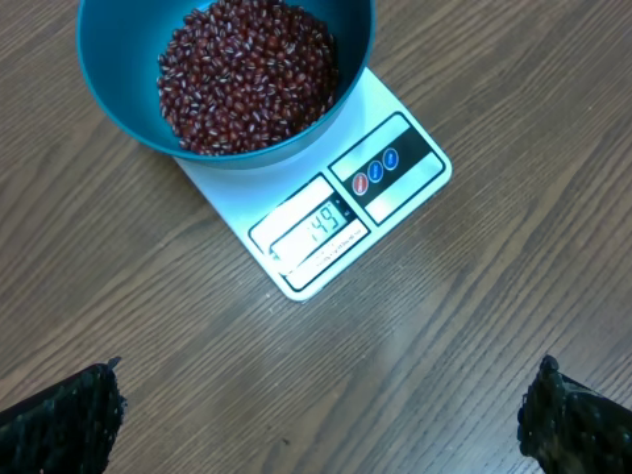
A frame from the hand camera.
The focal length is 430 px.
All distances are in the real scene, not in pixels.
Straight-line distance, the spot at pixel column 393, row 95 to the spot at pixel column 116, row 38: 7 in.
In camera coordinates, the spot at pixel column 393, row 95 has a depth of 12 in.
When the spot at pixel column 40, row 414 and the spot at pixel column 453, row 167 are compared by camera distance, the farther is the spot at pixel column 453, row 167.
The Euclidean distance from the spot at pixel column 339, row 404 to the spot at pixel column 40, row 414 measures 10 in.
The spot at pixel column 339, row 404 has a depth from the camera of 11 in.
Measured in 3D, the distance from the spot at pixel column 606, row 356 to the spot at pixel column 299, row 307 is 9 in.
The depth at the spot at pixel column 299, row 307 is 12 in.
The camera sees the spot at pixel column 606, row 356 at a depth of 11 in.
